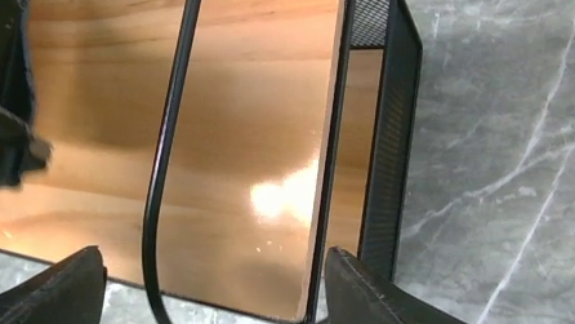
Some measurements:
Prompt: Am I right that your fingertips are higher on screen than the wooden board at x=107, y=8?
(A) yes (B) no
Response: (B)

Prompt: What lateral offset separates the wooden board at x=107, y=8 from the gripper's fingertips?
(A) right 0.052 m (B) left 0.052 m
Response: (B)

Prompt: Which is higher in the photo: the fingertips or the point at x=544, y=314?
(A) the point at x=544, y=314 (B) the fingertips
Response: (B)

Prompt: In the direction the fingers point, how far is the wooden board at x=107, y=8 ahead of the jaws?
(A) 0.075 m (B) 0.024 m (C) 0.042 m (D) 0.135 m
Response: (D)

